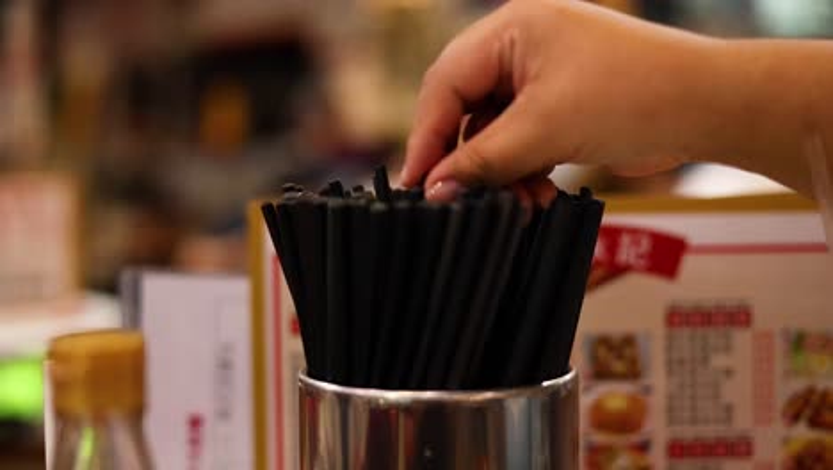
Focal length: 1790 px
Operator: gripper aperture needed for the yellow bottle cap at (97, 372)? Measure in centimetres. Roughly is fine.
Robot: 3 cm
Operator: What is the true length of the stainless steel rim at (440, 394), not its size in pixels? Measure in centimetres. Roughly is fine.
Robot: 10 cm
Operator: Quick one: depth of the bundle of black straws at (433, 285)? Measure in centimetres. Roughly is fine.
Robot: 66 cm
